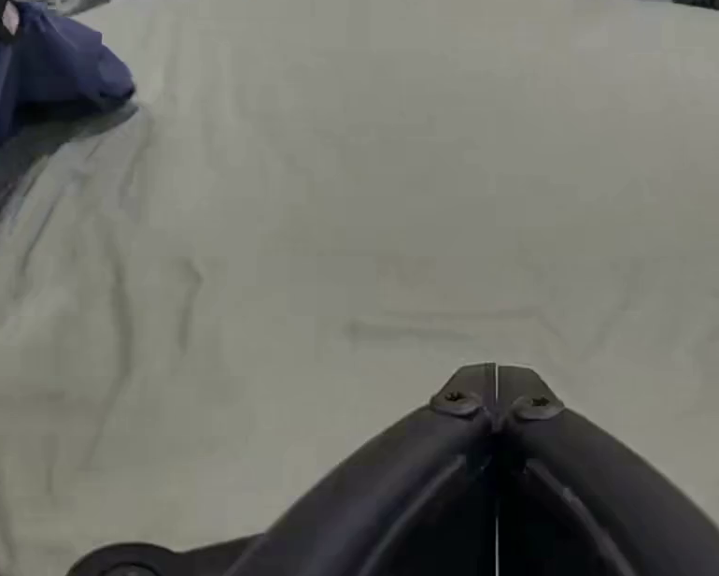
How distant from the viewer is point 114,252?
0.403 meters

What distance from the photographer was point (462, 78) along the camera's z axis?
0.572 m

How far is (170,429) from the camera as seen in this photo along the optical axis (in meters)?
0.289

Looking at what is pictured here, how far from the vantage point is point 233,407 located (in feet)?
0.976

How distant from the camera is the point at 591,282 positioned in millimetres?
327

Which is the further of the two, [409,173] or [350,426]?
[409,173]

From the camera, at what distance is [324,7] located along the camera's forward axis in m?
0.824

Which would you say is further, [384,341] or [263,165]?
[263,165]

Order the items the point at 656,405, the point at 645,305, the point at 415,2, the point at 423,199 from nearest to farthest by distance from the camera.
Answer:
the point at 656,405, the point at 645,305, the point at 423,199, the point at 415,2

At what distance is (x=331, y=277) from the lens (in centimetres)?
36.2

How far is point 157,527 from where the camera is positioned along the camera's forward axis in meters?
0.248

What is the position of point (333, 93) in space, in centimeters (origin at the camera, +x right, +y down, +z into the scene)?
(-3.4, -21.3, 56.8)

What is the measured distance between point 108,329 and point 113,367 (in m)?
0.034

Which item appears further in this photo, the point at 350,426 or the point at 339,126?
the point at 339,126

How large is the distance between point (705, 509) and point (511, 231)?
23.0 cm

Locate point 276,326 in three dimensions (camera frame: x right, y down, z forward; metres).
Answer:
(-0.052, 0.025, 0.337)

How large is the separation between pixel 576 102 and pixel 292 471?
45.7cm

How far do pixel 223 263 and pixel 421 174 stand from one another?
0.178 metres

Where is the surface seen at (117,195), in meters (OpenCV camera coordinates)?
(-0.222, -0.069, 0.455)

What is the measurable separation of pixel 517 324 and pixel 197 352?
19.6 cm

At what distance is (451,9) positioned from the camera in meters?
0.775

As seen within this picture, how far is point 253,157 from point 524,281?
0.277 metres

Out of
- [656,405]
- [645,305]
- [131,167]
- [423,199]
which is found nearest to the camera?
[656,405]
